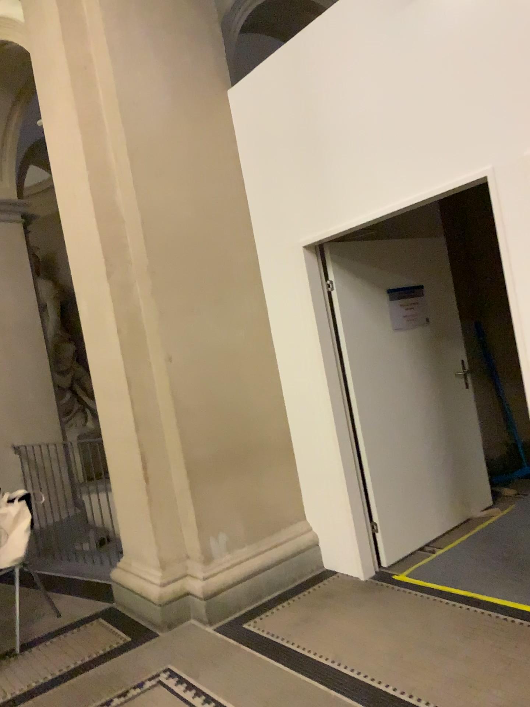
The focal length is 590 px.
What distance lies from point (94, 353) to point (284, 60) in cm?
206

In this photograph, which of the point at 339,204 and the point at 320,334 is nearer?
the point at 339,204

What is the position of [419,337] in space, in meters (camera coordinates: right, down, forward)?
(1.09, -0.06, 4.11)

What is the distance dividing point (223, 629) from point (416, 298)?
8.06 feet

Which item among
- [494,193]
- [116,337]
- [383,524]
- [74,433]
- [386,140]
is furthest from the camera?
[74,433]

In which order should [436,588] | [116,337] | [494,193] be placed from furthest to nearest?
1. [116,337]
2. [436,588]
3. [494,193]

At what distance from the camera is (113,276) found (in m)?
3.43

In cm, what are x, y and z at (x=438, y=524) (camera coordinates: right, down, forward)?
(119, 122, 399)

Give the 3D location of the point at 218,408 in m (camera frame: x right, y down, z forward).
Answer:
(-0.28, 0.38, 3.57)

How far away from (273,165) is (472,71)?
1.35 m

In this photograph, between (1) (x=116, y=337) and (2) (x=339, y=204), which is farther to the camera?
(1) (x=116, y=337)

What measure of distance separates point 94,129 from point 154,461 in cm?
199

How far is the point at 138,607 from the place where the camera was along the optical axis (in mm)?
3416

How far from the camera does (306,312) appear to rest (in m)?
3.52

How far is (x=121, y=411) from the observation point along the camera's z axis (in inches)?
137

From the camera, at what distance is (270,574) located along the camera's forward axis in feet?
11.7

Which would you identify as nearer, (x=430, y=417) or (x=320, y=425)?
(x=320, y=425)

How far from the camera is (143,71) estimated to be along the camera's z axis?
3.49m

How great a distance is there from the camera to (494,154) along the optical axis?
8.08ft

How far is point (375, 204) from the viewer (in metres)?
3.00

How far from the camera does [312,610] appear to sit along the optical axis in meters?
3.11

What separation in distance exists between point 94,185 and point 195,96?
0.87 meters

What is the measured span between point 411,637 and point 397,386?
163 cm
